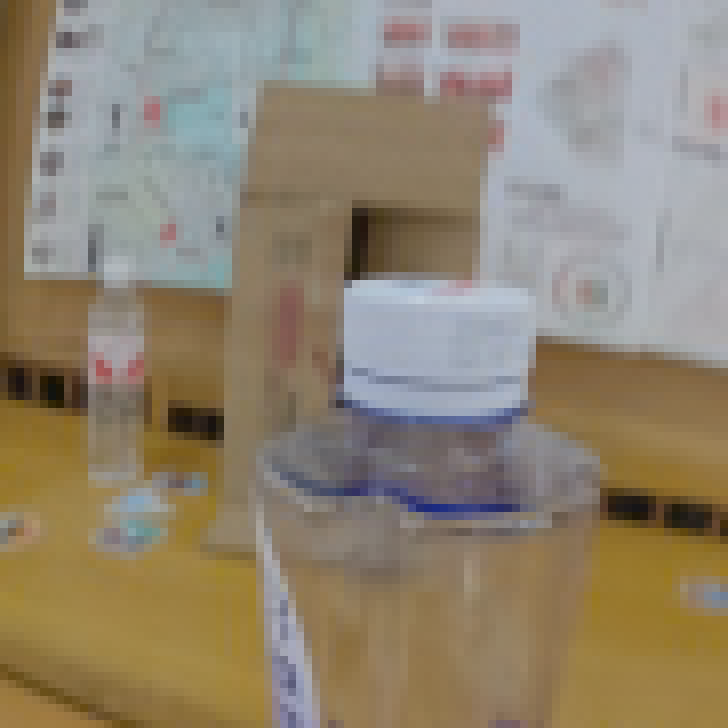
Input: Between pixel (20, 316) and pixel (148, 724), which is nearer the lens? Tell me briefly.
Output: Going with pixel (148, 724).
Input: Which one is farther, camera-wise: pixel (596, 332) or pixel (60, 620)? Tell me briefly.
Output: Pixel (596, 332), I'd say.
Input: Quick sanity check: pixel (68, 196) more than 62 centimetres out from the camera? Return a boolean.
Output: true
Input: I want to know how far pixel (76, 44) is from pixel (668, 564). Tell me briefly.
Output: Estimated: 101.5 centimetres.
Input: distance from camera to pixel (668, 564)? Tell me briefly.
Output: Somewhere near 64.0 centimetres.
Input: In three-dimensional space, how far apart are pixel (596, 332) and pixel (68, 196)? Tell me briefly.
Output: 72.4 centimetres or so.
Input: Estimate the distance from the camera to pixel (76, 44). Tell me briefly.
Output: That's 87.4 centimetres.
